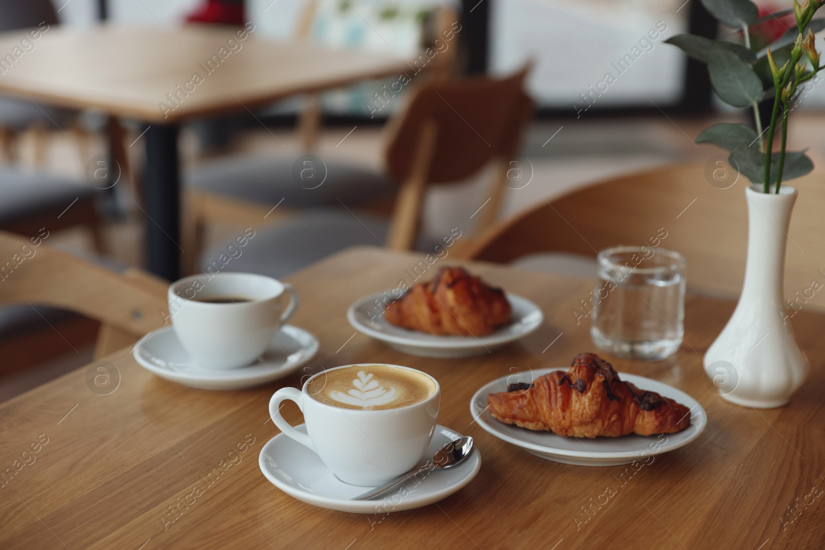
Tell me the distance from the viewpoint to the white cup of black coffee @ (229, 316). Roughly 1068 mm from the viewpoint.
how far away is the white ceramic vase @ (758, 315) from the camera in this shot The camera is 1066 mm from the white ceramic vase @ (758, 315).
I want to know how far the white cup of black coffee @ (229, 316) is from the white coffee cup @ (361, 433). I get 229 mm.
